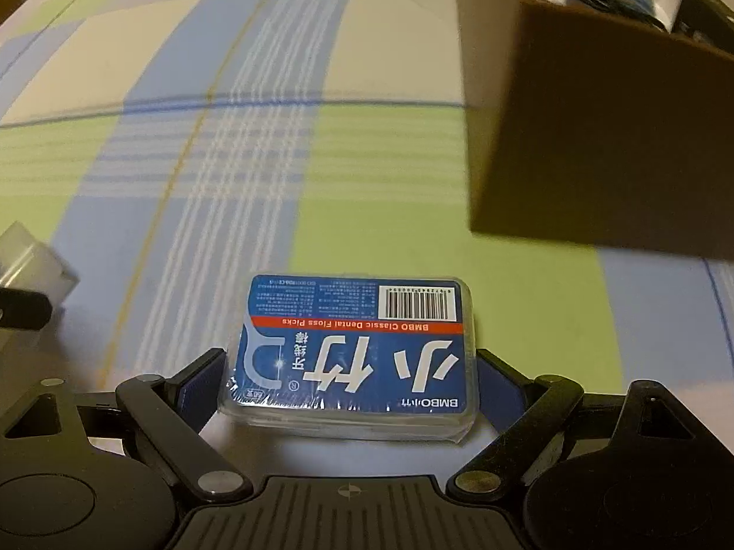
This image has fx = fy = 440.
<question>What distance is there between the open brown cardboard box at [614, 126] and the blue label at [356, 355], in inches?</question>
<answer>Straight line: 5in.</answer>
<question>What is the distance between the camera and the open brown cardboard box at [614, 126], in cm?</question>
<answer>About 13cm from the camera.</answer>
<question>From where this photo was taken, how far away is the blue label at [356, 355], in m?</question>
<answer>It's about 0.13m away.</answer>
